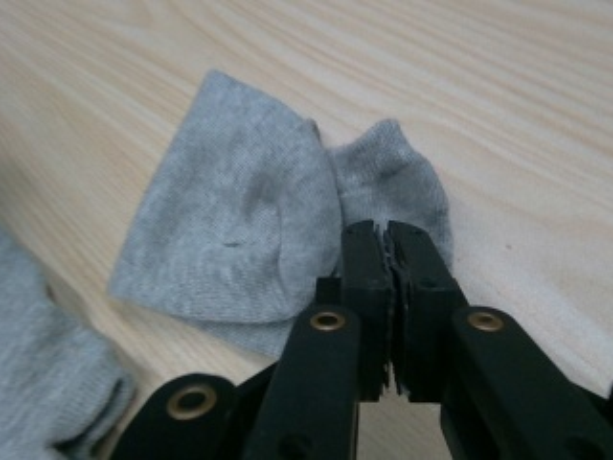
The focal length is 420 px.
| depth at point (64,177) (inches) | 6.6 |
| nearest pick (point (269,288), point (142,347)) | point (269,288) |
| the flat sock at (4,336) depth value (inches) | 5.3 |
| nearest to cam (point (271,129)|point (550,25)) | point (271,129) |
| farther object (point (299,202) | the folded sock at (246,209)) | folded sock at (246,209) |
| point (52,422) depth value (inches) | 4.6 |
